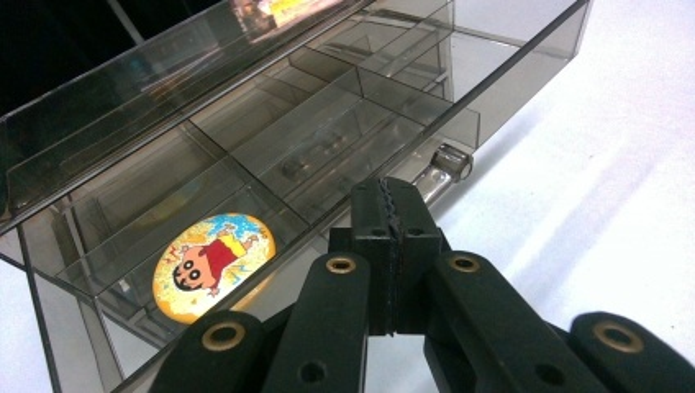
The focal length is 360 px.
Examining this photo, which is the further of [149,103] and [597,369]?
[149,103]

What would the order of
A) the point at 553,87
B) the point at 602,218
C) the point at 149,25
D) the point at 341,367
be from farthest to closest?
the point at 149,25 → the point at 553,87 → the point at 602,218 → the point at 341,367

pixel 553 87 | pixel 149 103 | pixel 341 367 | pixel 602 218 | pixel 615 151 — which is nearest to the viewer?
pixel 341 367

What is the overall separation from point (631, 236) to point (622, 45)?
182 millimetres

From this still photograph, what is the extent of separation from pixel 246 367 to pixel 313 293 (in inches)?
0.66

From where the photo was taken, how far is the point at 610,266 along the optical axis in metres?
0.16

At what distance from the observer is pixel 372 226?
0.268 feet

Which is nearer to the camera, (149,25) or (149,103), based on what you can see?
(149,103)

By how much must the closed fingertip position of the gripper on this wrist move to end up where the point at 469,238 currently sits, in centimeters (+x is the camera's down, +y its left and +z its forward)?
(1.5, -5.6, 7.7)

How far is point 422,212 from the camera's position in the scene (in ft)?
0.28

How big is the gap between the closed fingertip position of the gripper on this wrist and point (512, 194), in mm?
123

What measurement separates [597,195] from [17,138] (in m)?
0.32

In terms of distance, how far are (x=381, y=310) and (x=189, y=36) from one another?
0.23 m

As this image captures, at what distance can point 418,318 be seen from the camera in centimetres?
8.1

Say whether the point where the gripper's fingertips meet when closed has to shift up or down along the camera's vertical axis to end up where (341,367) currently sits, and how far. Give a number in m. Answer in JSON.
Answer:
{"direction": "down", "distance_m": 0.016}

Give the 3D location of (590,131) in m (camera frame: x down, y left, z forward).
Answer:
(-0.040, -0.150, 0.218)

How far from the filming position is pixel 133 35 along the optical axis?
4.424ft

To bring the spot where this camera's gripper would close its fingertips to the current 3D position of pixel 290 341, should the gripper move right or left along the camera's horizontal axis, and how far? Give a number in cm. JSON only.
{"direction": "left", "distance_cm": 1.8}

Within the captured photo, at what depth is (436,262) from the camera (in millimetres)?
75

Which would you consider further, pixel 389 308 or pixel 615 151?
pixel 615 151

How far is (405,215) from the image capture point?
0.09 metres

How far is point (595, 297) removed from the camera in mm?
155

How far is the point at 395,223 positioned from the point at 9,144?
0.22 m

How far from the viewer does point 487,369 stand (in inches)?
2.10

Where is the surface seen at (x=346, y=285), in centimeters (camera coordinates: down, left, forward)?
(1.7, 0.0, 6.7)

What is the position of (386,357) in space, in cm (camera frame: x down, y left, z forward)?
(7.3, -1.7, 16.1)

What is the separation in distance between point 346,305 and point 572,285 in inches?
5.71
